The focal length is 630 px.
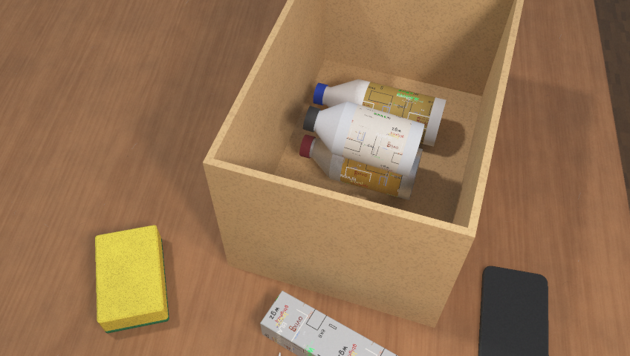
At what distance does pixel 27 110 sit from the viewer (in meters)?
0.919

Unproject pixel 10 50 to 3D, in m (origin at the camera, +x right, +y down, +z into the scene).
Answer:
(-0.478, -0.201, 0.987)

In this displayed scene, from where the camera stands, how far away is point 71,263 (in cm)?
78.0

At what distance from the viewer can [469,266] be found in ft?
2.557

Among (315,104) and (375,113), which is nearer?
(375,113)

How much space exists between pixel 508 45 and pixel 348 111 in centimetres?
19.1

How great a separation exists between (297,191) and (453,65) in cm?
42.0

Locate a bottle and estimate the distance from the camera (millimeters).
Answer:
(367, 136), 724 millimeters

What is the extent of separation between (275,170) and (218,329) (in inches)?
9.10

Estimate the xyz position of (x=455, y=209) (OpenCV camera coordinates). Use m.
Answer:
(0.183, 0.041, 0.822)

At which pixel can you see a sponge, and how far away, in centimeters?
(130, 279), 72.9 centimeters

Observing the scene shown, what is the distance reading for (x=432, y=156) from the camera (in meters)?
0.870

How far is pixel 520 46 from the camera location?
3.265ft

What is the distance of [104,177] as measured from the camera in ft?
2.797

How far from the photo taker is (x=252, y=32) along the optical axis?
3.318ft

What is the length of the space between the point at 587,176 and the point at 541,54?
231 mm

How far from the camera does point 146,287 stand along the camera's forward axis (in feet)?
2.375

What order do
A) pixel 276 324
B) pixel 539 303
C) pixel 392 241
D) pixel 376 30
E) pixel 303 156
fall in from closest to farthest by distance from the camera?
1. pixel 392 241
2. pixel 276 324
3. pixel 539 303
4. pixel 303 156
5. pixel 376 30

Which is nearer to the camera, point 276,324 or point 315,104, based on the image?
point 276,324
